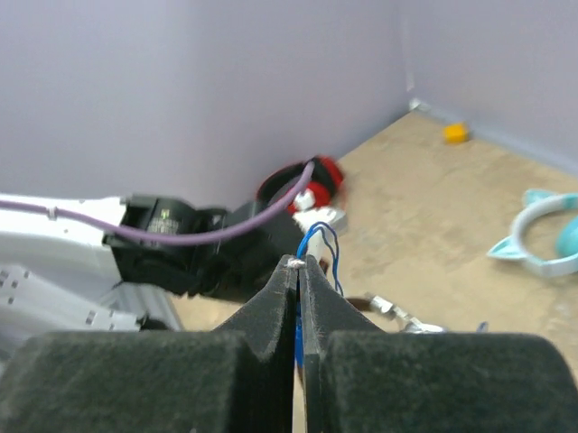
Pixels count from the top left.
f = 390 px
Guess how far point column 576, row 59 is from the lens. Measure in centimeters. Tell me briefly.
Point column 576, row 59 is at a depth of 59.3 centimetres.
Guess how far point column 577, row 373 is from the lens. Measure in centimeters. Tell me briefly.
Point column 577, row 373 is at a depth of 46.9 centimetres.
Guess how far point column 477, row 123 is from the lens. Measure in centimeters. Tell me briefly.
Point column 477, row 123 is at a depth of 83.3 centimetres.
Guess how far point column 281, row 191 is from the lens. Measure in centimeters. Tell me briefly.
Point column 281, row 191 is at a depth of 89.3 centimetres.
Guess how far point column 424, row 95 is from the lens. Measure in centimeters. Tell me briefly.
Point column 424, row 95 is at a depth of 93.6 centimetres.
